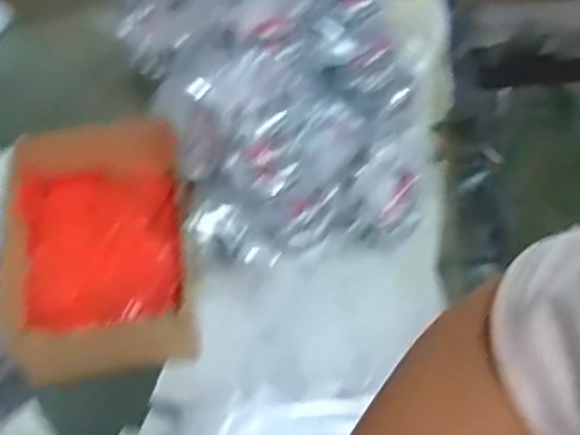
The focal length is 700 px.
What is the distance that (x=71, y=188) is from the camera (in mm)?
623

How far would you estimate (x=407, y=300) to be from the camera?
61.6 centimetres

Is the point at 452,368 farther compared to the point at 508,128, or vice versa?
the point at 508,128

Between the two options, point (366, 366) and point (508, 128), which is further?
point (508, 128)

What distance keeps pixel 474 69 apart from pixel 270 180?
0.981 metres

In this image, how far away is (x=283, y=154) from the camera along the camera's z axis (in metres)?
0.608

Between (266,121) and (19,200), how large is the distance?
0.803 feet

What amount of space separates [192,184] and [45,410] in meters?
0.227

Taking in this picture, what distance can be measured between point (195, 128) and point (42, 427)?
0.927 ft

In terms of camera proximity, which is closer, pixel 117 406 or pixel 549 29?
pixel 117 406

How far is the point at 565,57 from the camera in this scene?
56.78 inches

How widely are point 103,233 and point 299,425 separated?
0.242 meters

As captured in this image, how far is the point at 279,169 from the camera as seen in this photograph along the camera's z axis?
61.1 cm

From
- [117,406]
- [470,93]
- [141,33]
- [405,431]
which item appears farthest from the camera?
[470,93]

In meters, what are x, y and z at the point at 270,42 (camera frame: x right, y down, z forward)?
(-0.017, -0.157, 0.624)

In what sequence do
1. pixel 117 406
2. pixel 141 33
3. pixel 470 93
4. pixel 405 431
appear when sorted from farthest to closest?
1. pixel 470 93
2. pixel 141 33
3. pixel 117 406
4. pixel 405 431

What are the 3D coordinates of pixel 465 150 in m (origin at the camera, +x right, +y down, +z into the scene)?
(0.392, -0.150, 1.587)

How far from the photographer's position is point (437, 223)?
2.078ft

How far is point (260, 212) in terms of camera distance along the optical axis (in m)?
0.614

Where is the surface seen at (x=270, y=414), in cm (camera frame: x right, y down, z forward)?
(-1.5, 15.1, 53.5)

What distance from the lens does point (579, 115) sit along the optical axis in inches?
61.48

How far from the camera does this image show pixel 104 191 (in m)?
0.632

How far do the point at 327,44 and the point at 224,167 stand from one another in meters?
0.157
